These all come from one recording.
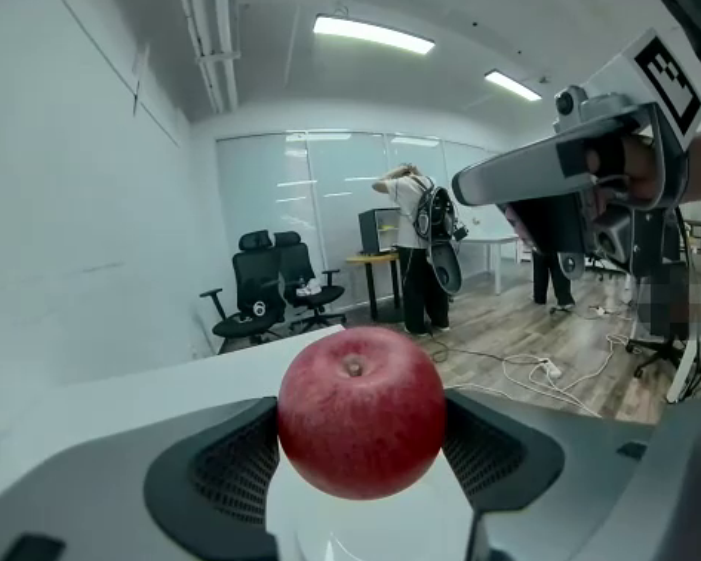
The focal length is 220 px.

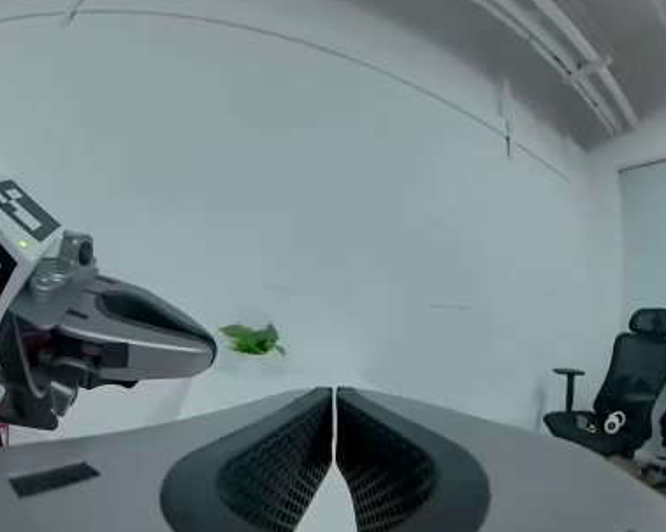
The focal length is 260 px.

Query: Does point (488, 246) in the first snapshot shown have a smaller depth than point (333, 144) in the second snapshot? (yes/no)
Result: no
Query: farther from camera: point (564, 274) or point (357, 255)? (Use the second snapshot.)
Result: point (564, 274)
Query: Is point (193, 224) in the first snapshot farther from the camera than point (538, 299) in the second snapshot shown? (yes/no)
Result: yes
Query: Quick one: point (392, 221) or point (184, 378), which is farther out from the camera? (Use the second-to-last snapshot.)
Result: point (392, 221)
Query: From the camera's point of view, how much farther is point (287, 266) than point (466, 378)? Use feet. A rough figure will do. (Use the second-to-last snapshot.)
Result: 3 ft
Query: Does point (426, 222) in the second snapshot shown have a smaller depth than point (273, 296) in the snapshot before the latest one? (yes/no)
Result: yes
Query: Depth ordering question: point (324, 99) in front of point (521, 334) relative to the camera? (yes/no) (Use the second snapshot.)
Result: yes
